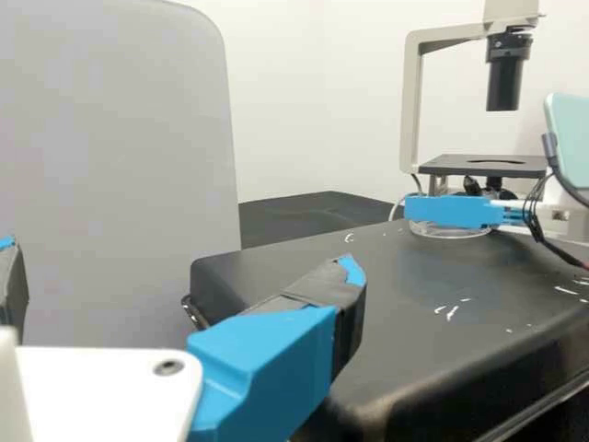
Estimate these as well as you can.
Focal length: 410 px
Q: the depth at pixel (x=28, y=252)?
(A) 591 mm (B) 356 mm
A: (B)
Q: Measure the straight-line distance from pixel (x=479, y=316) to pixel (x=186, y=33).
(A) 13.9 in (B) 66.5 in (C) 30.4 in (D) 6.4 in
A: (A)
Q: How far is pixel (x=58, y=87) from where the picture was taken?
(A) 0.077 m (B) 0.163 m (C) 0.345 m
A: (C)
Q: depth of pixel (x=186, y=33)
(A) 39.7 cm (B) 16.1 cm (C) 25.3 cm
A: (A)
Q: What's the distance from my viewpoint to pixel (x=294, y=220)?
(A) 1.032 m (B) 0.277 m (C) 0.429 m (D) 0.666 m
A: (A)
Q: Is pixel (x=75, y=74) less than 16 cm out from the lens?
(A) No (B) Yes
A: (A)
